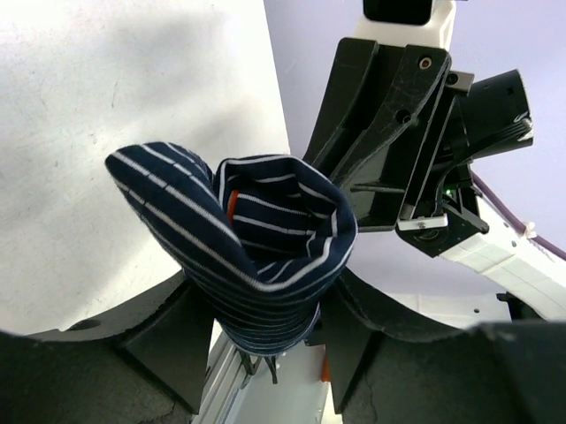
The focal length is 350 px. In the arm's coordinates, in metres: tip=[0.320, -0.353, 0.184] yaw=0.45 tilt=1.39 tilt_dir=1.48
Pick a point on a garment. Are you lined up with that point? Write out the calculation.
Garment: pixel (262, 231)
Where the gripper would land if it went straight down: (12, 252)
Error right in the picture ≈ -0.030 m (as if seen from straight overhead; perspective puts the point's pixel right of the landing spot)
Error up in the picture ≈ 0.009 m
Picture right, in the arm's axes = (cos(yaw), sin(yaw)) = (cos(0.45), sin(0.45)) = (0.900, 0.435)
Picture up, in the arm's axes = (-sin(yaw), cos(yaw)) = (-0.435, 0.900)
Move = error right · picture right + error up · picture up = -0.030 · (0.900, 0.435) + 0.009 · (-0.435, 0.900) = (-0.031, -0.005) m
Target = tip + move = (0.320, -0.353) + (-0.031, -0.005) = (0.289, -0.358) m
Length of the move = √((-0.031)² + (-0.005)²) = 0.031 m
Lined up (within 0.02 m)? 0.031 ≥ 0.02, so no
